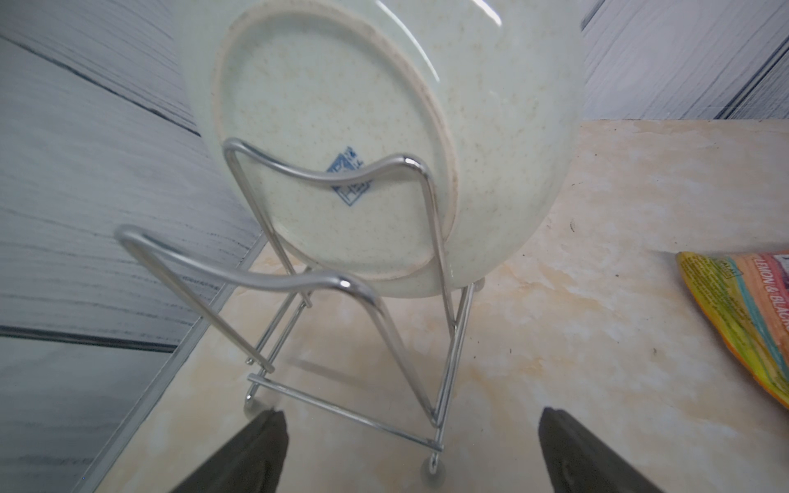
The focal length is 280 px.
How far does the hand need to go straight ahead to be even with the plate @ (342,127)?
0.042 metres
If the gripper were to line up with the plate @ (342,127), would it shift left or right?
left
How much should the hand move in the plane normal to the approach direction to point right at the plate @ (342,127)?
0.021 metres to the left and 0.084 metres up
